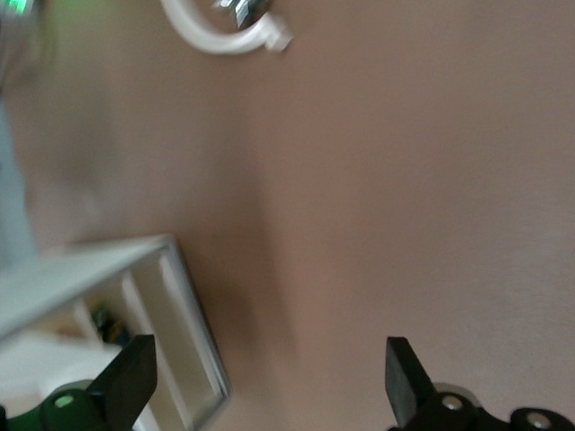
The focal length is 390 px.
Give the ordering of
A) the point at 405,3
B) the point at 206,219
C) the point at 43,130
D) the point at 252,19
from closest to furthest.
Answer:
the point at 405,3
the point at 252,19
the point at 206,219
the point at 43,130

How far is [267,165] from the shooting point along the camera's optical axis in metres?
0.436

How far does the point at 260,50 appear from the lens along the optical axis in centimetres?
39.1

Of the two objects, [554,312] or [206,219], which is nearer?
[554,312]

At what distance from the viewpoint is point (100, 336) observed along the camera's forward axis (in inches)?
21.09

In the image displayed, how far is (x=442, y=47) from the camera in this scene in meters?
0.306

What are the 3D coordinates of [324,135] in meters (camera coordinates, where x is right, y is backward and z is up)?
(0.037, -0.386, 0.080)

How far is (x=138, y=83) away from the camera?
1.636 feet

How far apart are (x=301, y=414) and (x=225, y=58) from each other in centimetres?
47.8

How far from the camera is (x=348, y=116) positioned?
0.367m

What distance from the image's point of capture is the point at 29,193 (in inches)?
29.93

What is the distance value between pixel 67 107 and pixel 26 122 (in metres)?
0.140

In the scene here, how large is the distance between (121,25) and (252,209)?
0.921 feet

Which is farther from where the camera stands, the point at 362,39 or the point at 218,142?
the point at 218,142

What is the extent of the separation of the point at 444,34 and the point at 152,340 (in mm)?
301

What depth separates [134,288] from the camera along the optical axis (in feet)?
1.727

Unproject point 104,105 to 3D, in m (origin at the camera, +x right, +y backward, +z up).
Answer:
(-0.258, -0.550, 0.156)

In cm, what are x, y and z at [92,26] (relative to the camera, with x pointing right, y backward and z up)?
(-25.6, -50.9, 24.7)

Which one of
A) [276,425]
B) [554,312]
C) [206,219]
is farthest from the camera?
[276,425]

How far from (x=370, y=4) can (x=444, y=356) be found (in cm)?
34.7

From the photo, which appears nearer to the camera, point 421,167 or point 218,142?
point 421,167

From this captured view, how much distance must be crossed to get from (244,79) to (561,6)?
11.00 inches

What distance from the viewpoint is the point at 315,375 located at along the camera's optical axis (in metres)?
0.511
